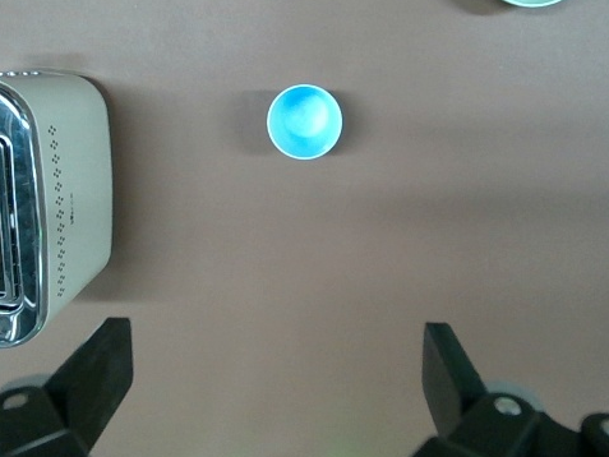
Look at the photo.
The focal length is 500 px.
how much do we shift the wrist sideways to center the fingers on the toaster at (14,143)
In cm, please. 23.8 cm to the left
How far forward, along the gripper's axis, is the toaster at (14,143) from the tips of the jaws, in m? About 0.255 m
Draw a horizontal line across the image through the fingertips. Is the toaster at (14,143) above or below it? Above
